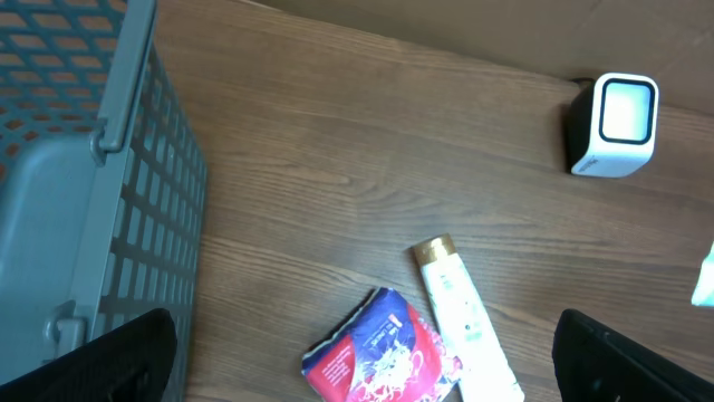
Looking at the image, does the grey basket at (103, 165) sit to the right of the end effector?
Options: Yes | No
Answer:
No
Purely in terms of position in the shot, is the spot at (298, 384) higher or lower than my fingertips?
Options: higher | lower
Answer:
lower
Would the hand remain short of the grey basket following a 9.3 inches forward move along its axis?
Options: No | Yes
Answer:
No
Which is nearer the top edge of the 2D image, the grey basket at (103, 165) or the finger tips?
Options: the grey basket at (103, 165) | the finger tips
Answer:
the grey basket at (103, 165)
